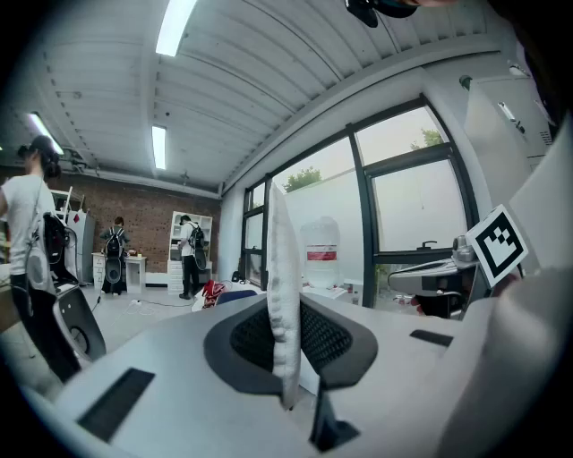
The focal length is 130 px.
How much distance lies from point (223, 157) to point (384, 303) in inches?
139.92

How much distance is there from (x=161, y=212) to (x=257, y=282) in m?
3.04

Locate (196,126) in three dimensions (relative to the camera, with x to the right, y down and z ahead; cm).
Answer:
(-142.2, -159.1, 165.4)

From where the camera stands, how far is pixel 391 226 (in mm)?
1107

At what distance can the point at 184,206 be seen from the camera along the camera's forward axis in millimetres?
3250

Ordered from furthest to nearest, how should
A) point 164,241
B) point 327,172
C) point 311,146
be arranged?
1. point 164,241
2. point 311,146
3. point 327,172

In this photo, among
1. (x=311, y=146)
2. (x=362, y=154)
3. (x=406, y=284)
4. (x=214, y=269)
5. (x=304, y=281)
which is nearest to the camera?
(x=406, y=284)

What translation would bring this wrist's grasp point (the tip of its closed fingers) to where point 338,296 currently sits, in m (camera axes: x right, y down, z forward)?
(0.355, 0.429, 0.721)

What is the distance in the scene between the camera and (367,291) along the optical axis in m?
1.11

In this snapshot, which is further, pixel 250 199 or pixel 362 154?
pixel 250 199

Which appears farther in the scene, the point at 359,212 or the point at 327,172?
the point at 327,172

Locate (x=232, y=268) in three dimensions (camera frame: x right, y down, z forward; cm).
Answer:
(-123.5, 100.0, 296.2)

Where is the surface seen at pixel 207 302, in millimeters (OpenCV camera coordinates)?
(-806, 795, 1179)

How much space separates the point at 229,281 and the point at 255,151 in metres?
2.86

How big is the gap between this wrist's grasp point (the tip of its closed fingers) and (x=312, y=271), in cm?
86.9

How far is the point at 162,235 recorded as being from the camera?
2.78m

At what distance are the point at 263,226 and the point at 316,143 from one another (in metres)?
1.70

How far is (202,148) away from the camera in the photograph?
2206 millimetres

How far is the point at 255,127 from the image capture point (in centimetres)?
187.0

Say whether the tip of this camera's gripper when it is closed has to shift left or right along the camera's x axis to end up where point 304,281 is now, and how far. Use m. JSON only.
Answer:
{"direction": "right", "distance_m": 0.138}

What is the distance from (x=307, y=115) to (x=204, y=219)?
345.4 cm

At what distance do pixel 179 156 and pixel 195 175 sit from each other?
0.89 meters

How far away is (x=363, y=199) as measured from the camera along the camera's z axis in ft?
4.10

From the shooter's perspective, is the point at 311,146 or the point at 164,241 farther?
the point at 164,241

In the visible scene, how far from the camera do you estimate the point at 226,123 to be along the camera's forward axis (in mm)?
1722

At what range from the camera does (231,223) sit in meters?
3.18

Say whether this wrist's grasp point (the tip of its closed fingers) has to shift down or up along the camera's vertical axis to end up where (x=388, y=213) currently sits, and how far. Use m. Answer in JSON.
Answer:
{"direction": "up", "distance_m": 0.175}
